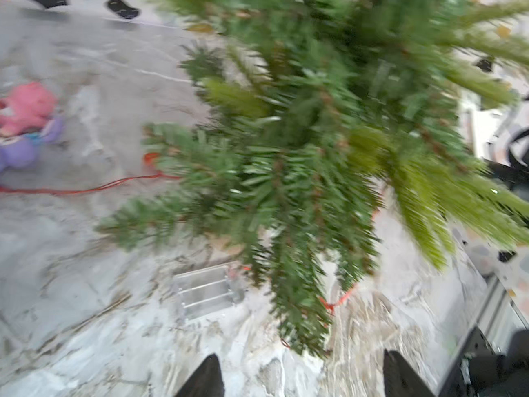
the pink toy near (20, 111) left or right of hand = Left
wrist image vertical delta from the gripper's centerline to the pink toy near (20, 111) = Up 1.8 in
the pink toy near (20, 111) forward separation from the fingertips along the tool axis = 9.2 in
